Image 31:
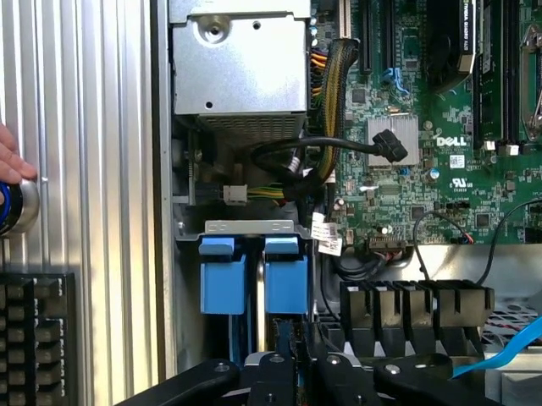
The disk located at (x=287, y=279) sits 16.7 cm from the camera.
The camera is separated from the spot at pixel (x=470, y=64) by 23.0 cm.
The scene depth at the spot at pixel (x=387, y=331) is 22.7 cm.
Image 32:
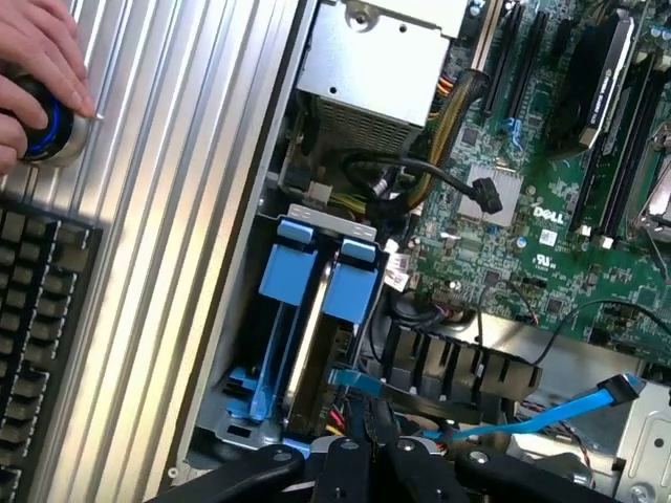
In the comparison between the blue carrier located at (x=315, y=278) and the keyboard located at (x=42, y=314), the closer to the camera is the blue carrier.
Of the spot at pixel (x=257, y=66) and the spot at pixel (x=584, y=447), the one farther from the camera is the spot at pixel (x=257, y=66).
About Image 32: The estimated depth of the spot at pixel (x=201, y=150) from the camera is 36.0 cm.
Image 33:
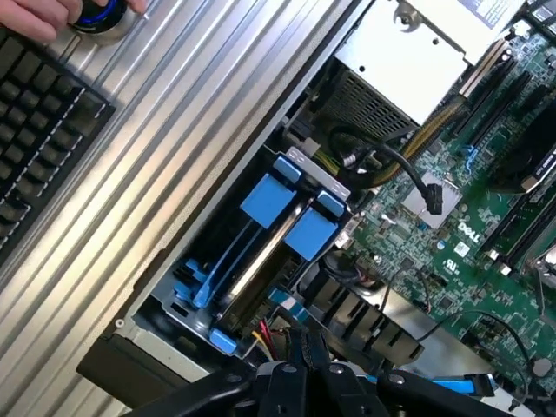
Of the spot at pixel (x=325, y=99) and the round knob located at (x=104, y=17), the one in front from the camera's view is the spot at pixel (x=325, y=99).
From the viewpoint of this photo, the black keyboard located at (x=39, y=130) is 31.3 cm away.
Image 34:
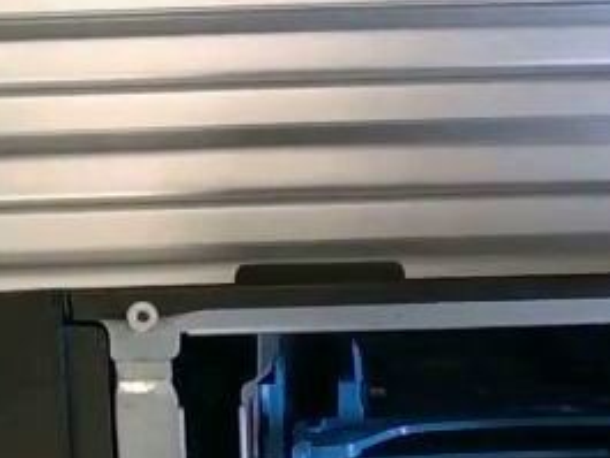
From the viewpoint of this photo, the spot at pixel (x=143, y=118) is 32.9 cm away.
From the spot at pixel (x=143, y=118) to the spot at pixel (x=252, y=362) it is 18.3 cm.
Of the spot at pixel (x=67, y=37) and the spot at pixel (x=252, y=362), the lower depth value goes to the spot at pixel (x=252, y=362).
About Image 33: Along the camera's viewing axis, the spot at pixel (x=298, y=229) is 20.3 cm out.
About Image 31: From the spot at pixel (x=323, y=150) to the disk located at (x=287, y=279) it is 10.1 cm.
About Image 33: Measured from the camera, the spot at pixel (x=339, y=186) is 20.1 cm away.
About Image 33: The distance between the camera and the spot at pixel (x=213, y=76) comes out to 35.1 cm.
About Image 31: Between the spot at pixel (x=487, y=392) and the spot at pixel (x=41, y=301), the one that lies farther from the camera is the spot at pixel (x=41, y=301).
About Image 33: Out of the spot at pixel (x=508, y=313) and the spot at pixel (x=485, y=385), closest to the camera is the spot at pixel (x=485, y=385).
